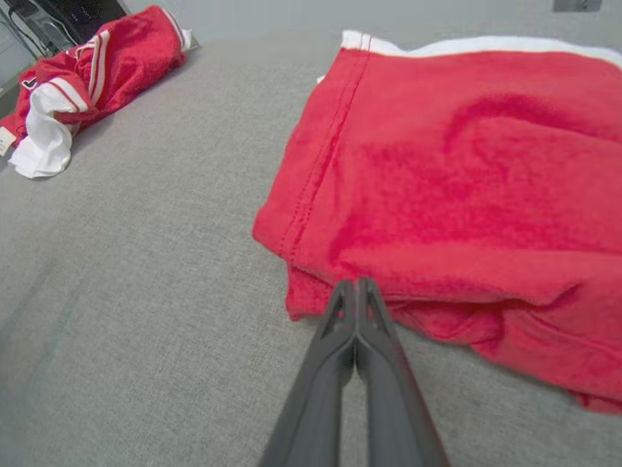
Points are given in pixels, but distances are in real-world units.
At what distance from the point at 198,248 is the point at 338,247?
0.118 metres

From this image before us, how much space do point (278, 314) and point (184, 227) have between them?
10.0 cm

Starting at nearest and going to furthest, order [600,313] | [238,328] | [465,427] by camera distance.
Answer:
[600,313], [465,427], [238,328]

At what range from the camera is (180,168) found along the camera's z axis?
26.0cm

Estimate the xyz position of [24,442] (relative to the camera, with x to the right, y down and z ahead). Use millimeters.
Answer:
(-162, 118, 182)

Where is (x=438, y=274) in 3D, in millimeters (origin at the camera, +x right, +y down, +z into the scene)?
(40, 13, 96)

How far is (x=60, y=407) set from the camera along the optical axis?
184 mm

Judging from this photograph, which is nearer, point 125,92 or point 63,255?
point 63,255

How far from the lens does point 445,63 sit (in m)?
0.150

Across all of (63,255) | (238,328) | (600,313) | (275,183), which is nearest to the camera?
(600,313)

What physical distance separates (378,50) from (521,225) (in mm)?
128

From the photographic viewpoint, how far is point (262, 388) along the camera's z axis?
13.9 centimetres

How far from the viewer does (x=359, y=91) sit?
6.22 inches

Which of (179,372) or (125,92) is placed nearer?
(179,372)

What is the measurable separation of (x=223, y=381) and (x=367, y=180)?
0.367 ft

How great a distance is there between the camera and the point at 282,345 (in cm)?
14.6

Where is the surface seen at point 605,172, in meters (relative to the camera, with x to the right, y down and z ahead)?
(0.096, -0.021, 0.093)

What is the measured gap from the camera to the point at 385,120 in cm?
13.7

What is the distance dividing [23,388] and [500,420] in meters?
0.268

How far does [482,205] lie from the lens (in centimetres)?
10.5

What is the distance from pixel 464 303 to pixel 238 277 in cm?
11.8

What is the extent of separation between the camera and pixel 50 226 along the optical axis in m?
0.290

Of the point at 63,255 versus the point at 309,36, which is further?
the point at 309,36
